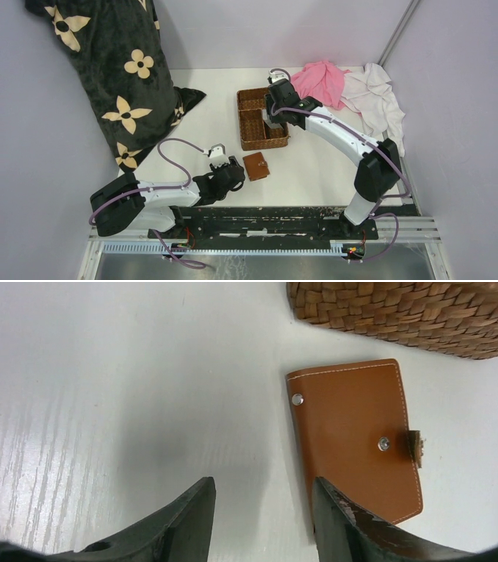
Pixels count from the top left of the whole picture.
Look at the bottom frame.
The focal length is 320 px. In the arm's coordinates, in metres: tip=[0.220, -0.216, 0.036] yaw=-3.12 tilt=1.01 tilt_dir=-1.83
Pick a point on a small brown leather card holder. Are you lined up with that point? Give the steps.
Small brown leather card holder: at (358, 444)
Where the gripper would land if it went straight down: (243, 481)
Error right in the picture ≈ 0.066 m
Error up in the picture ≈ 0.021 m
Picture right, in the arm's axes = (cos(yaw), sin(yaw)) = (cos(-3.12), sin(-3.12)) = (-1.000, -0.022)
Picture up, in the arm's axes = (-sin(yaw), cos(yaw)) = (0.022, -1.000)
Move = error right * picture right + error up * picture up = 0.066 * (-1.000, -0.022) + 0.021 * (0.022, -1.000) = (-0.066, -0.022) m
Target = tip + move = (0.220, -0.216) + (-0.066, -0.022) = (0.154, -0.238) m
Length of the move = sqrt((-0.066)^2 + (-0.022)^2) = 0.070 m
Lined up (within 0.02 m)? 0.070 >= 0.02, so no
